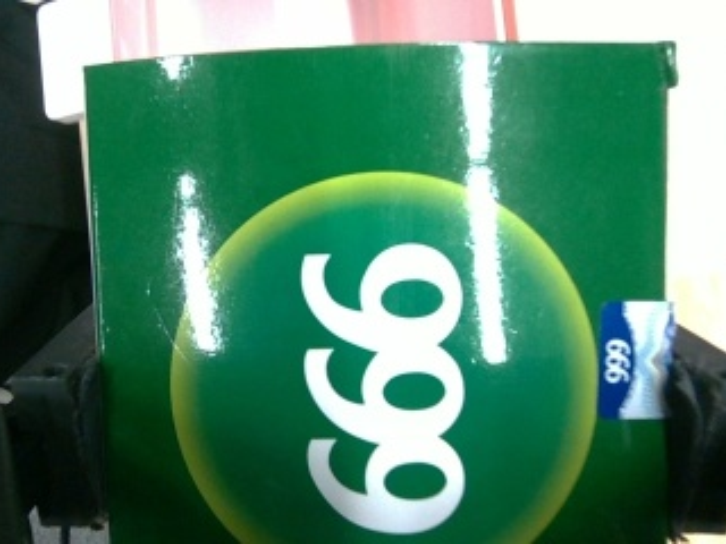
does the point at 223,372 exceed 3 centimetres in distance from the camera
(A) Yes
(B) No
A
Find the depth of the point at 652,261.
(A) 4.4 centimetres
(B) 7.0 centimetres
B
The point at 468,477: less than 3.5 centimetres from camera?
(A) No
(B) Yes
A
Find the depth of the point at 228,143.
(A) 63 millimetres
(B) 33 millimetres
A
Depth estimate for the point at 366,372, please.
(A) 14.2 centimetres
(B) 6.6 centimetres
B
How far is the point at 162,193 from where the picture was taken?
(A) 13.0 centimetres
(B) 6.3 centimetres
B
